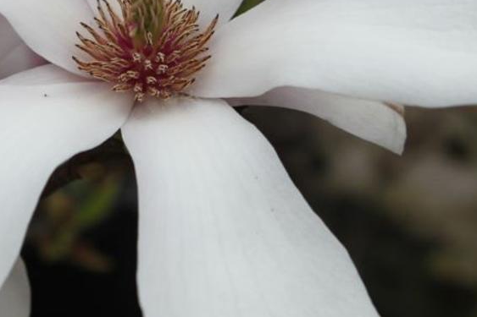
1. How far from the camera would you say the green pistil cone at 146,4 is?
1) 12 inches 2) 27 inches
1)
